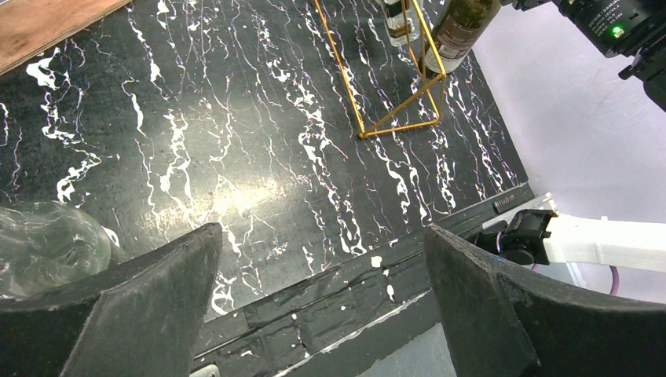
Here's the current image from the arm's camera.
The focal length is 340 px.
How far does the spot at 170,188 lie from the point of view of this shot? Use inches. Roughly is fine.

Approx. 17 inches.

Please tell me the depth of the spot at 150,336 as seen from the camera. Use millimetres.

Approx. 89 millimetres.

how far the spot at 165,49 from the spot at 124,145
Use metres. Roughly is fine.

Approx. 0.16 metres.

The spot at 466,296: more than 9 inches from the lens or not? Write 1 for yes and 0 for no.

0

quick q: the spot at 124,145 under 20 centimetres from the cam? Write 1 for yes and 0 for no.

0

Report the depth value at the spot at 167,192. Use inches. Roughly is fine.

Approx. 17 inches.

